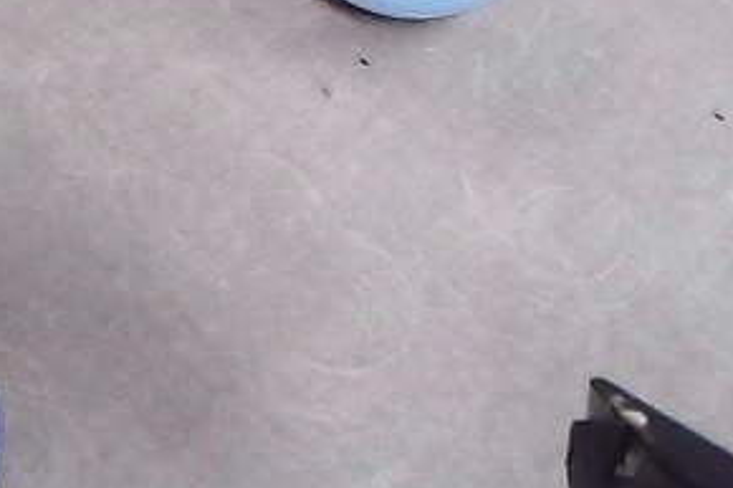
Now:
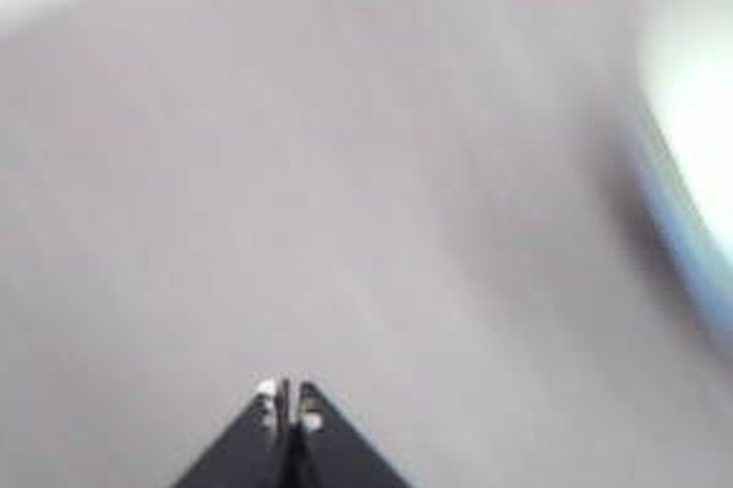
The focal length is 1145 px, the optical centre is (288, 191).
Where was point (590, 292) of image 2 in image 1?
out of view
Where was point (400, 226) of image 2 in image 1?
out of view
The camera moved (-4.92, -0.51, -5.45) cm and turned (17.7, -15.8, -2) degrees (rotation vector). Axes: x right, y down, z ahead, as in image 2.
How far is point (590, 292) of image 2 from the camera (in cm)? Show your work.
Match in image 1: out of view, so can't triangulate
Depth ≈ 60.9 cm
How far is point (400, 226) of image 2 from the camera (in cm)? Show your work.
Match in image 1: out of view, so can't triangulate
Depth ≈ 65.7 cm
